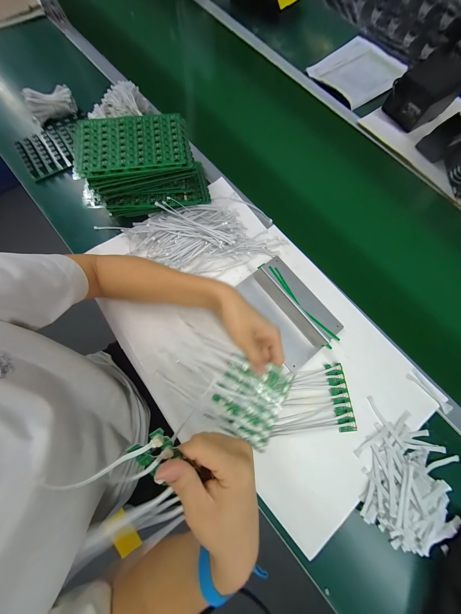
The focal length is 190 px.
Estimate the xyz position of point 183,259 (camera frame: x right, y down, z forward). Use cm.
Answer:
(-10.0, -10.1, 41.5)

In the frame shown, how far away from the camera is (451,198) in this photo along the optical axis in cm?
49.7

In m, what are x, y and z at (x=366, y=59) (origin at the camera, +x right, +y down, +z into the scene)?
(0.426, -0.779, 0.611)

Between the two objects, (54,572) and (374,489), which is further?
(374,489)

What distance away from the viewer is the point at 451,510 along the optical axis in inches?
12.62

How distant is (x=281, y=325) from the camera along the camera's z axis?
37.4cm

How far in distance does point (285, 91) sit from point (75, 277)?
0.812 m

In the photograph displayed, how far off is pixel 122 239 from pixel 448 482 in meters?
0.750

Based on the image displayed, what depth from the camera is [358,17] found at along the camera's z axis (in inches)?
50.95

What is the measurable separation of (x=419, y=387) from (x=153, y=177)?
0.641 meters

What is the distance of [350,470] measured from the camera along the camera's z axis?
0.337 m

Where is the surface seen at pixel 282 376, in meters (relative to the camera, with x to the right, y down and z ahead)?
(0.075, 0.101, 0.284)

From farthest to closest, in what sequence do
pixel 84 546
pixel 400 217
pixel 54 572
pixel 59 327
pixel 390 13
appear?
pixel 390 13 → pixel 400 217 → pixel 59 327 → pixel 54 572 → pixel 84 546

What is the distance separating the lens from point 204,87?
2.996ft

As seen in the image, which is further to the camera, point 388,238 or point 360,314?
point 388,238

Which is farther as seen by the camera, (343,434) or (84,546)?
(343,434)

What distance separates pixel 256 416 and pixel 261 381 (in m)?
0.045

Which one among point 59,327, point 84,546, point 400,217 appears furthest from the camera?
point 400,217

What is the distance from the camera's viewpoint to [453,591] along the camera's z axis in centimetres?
28.3

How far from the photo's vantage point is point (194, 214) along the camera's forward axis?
43.1 centimetres

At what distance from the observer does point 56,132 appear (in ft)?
1.632

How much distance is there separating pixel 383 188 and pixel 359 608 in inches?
37.63

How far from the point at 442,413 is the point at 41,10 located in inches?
60.67
